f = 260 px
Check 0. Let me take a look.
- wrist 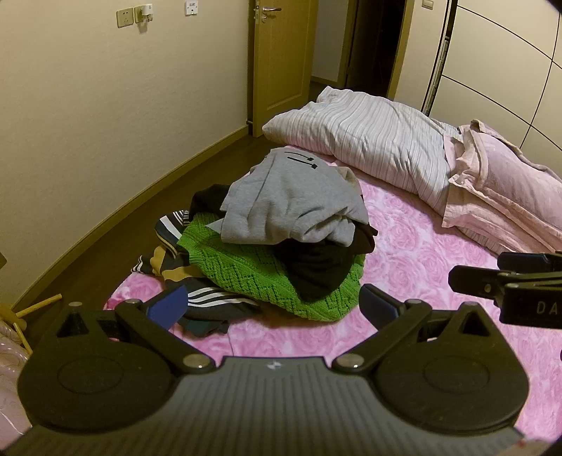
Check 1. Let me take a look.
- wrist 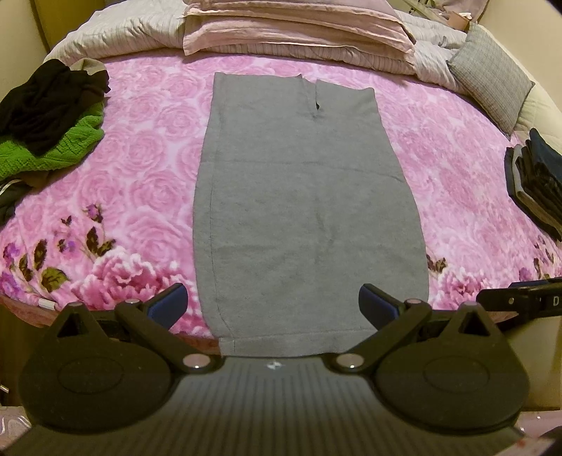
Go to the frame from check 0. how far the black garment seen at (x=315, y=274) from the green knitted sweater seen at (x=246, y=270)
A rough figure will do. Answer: Approximately 120 millimetres.
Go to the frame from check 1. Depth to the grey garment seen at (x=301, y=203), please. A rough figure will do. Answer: Approximately 469 millimetres.
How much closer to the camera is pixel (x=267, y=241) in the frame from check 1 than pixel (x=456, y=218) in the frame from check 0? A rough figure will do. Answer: 230 millimetres.
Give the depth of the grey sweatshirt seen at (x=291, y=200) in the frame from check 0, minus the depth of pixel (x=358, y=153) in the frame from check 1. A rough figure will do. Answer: -136 millimetres.
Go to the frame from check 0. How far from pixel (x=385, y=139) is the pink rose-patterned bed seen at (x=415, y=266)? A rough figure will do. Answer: Approximately 423 millimetres.
